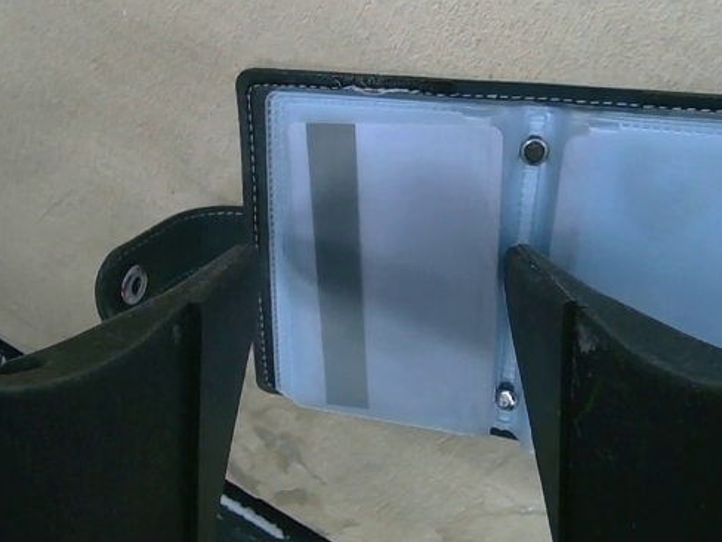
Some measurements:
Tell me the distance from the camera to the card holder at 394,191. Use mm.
The camera sees the card holder at 394,191 at a depth of 150 mm.

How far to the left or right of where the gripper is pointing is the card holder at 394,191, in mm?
Taken left-right from the claw, the card holder at 394,191 is located 3 mm to the right.

